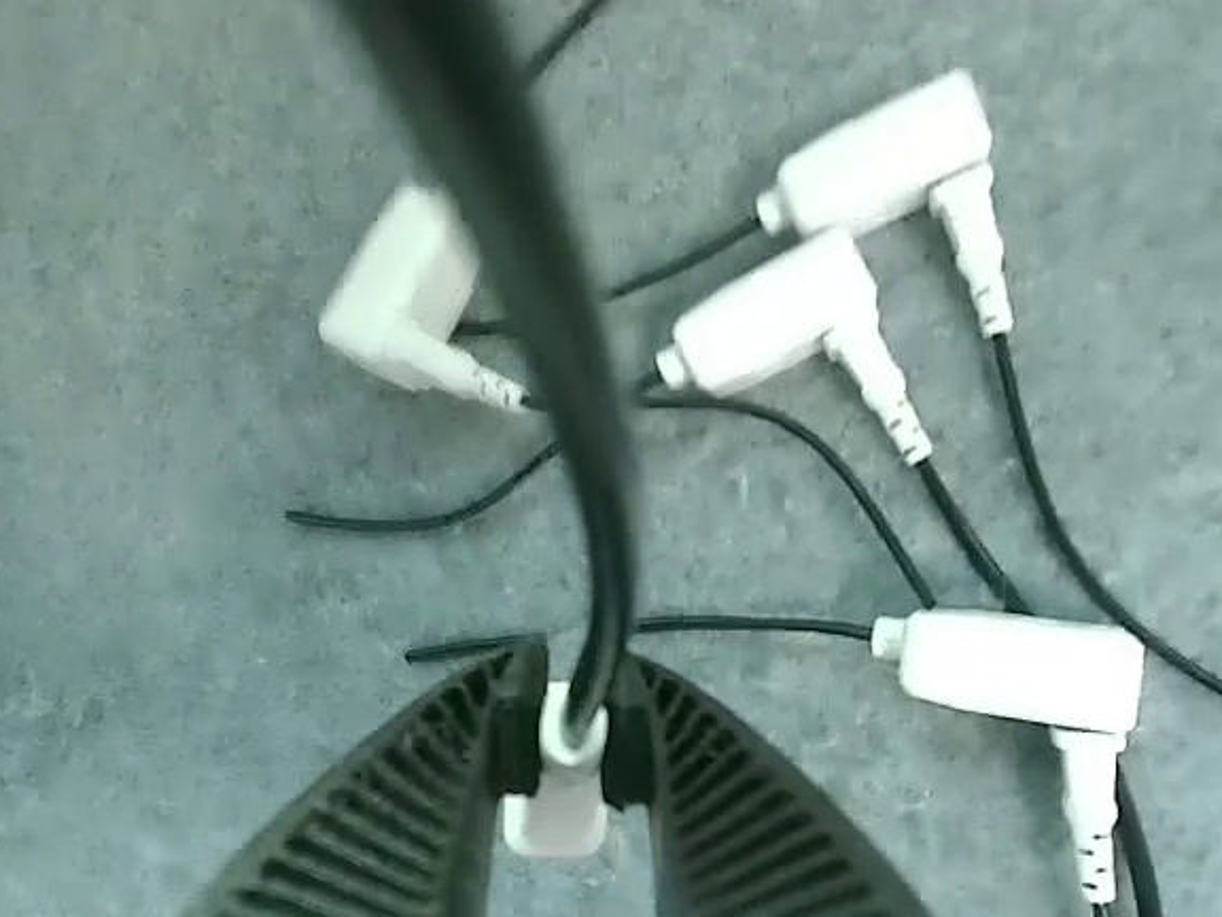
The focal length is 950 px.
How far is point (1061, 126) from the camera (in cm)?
24.5
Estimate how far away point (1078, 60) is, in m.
0.24
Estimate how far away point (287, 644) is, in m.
0.29
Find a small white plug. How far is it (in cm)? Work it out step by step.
Pixel: (962, 200)
Endpoints: (959, 174), (983, 333)
Size in pixels = √((983 − 959)² + (333 − 174)²) = 161 px
Real size ≈ 3.8 cm
Distance = focal length × real size / size in pixels = 950 × 3.8 / 161 = 22.4 cm
